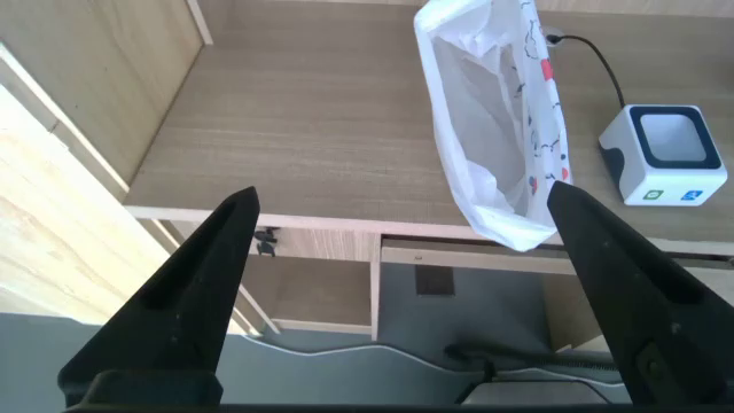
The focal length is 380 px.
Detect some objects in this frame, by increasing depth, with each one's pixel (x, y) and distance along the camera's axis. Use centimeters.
- white cube device: [655, 155]; 43.3 cm
- black cable: [467, 351]; 105.1 cm

